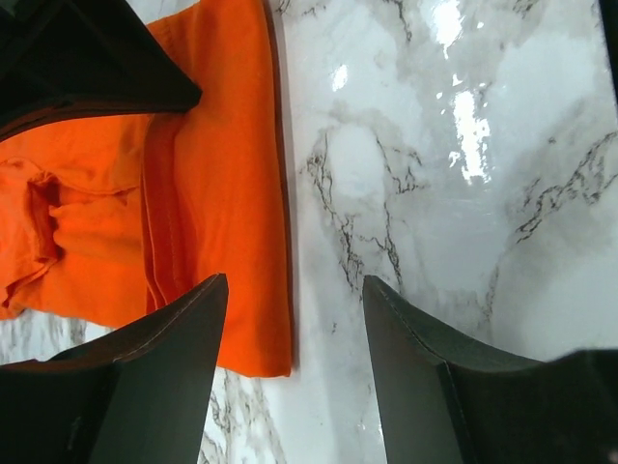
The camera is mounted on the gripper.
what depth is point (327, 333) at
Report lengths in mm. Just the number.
175
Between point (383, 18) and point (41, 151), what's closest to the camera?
point (383, 18)
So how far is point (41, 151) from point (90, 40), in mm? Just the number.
249
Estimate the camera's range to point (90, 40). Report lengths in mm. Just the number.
175
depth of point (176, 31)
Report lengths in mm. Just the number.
228
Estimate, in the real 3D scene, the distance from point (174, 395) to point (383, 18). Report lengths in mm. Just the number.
163
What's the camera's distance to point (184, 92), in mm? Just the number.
214
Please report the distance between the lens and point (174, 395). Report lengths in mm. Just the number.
92
